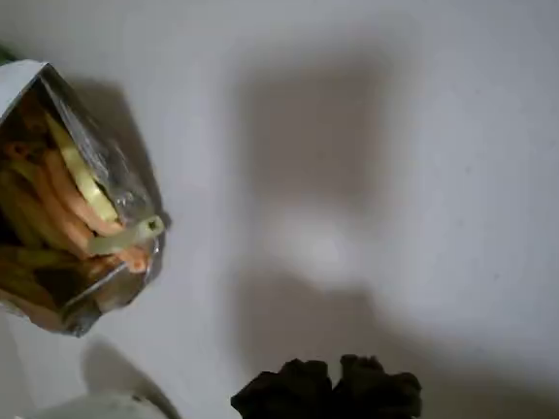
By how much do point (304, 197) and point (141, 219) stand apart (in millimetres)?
64

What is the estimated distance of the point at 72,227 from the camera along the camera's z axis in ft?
0.62

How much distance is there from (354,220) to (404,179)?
0.067ft

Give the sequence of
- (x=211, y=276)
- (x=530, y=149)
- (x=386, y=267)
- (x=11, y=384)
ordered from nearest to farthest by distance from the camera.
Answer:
(x=530, y=149) → (x=386, y=267) → (x=211, y=276) → (x=11, y=384)

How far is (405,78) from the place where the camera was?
125 millimetres

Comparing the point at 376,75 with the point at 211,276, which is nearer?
the point at 376,75

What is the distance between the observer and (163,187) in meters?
0.20

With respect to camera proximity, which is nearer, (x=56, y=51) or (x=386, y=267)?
(x=386, y=267)

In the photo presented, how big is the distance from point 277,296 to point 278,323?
0.036ft

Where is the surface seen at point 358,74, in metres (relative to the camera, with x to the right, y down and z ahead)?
(0.020, -0.035, 0.132)

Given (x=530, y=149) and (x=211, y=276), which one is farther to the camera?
(x=211, y=276)

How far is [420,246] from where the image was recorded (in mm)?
137

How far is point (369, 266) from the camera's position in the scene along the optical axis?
14.9cm

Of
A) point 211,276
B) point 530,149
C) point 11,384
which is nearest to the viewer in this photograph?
point 530,149

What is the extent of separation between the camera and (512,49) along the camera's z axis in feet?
0.34

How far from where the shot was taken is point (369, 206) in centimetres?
14.3

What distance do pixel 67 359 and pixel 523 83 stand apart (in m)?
0.34

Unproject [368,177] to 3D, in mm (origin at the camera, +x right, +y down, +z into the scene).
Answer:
(24, -9, 141)

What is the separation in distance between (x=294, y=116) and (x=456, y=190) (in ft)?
0.17

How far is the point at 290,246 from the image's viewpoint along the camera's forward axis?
16.6 cm

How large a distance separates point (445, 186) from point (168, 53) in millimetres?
105

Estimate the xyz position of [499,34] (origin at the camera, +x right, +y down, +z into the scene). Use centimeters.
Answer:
(4.9, -4.0, 10.6)

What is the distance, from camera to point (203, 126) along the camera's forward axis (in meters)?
0.17
